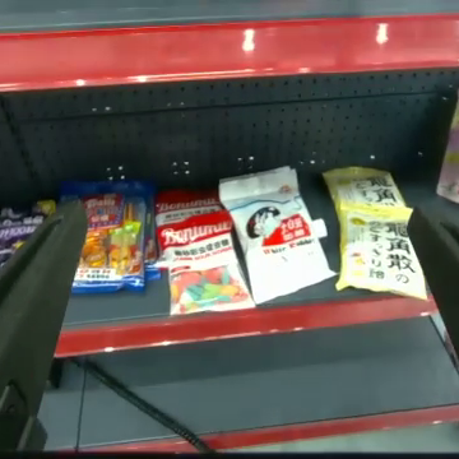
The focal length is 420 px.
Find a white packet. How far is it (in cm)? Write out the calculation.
Pixel: (288, 267)
Endpoints: (240, 242), (310, 218)
Span in the image = √((310 - 240)² + (242 - 218)²) = 74 px
True span ≈ 12.4 cm
Depth = focal length · true span / span in the image = 420 · 12.4 / 74 = 70.4 cm
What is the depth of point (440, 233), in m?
0.108
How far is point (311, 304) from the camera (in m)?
0.631
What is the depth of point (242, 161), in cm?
78.8
